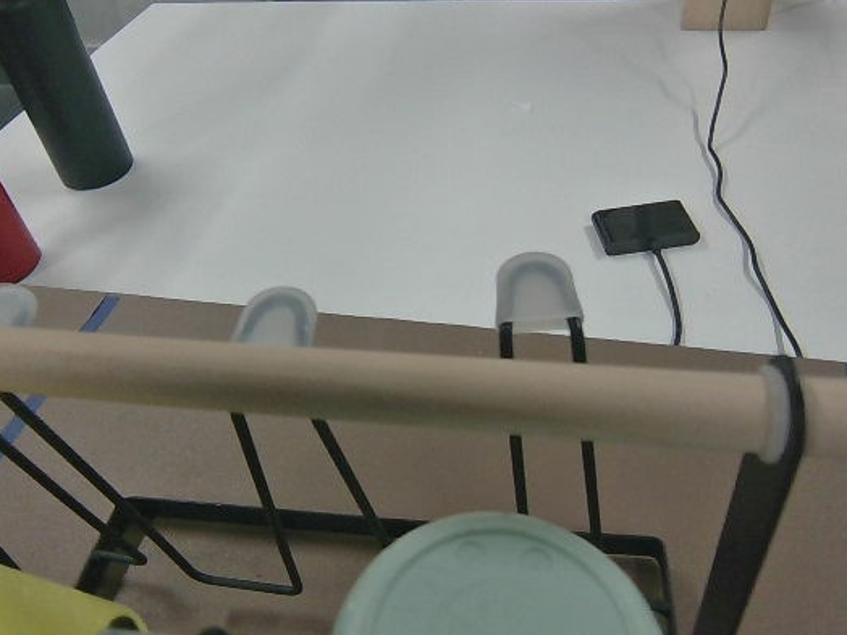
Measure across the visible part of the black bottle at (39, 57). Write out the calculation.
True span ≈ 7.0 cm
Edges: (7, 74), (80, 37)
Span in pixels = √((80 − 7)² + (74 − 37)²) = 82 px
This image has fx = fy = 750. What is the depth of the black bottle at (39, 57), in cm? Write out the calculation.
Depth = focal length × true span ÷ span in pixels = 750 × 7.0 ÷ 82 = 64.0 cm
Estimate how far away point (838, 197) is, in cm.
61.8
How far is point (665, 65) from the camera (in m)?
0.81
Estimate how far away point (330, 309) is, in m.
0.57
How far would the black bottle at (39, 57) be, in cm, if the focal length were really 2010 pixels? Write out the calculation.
Depth = focal length × true span ÷ span in pixels = 2010 × 7.0 ÷ 82 = 171.6 cm
